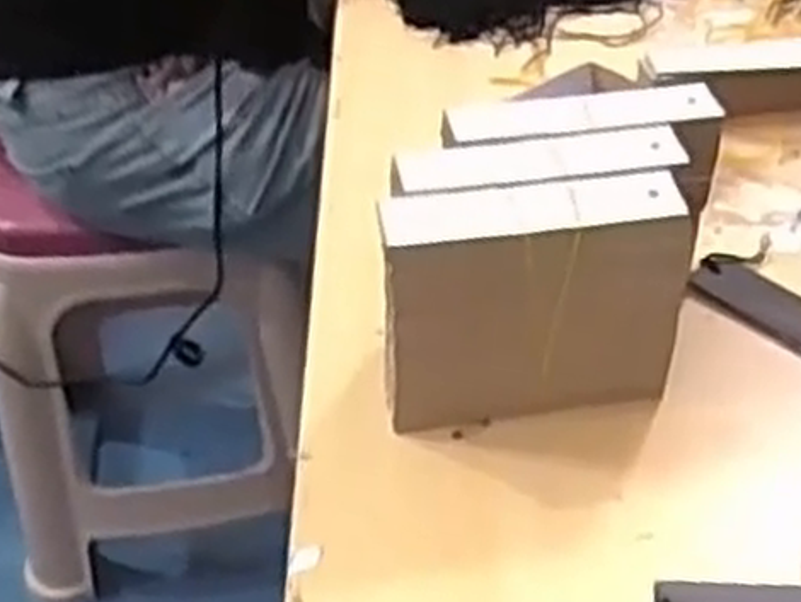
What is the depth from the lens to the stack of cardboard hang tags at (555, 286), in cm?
56.5
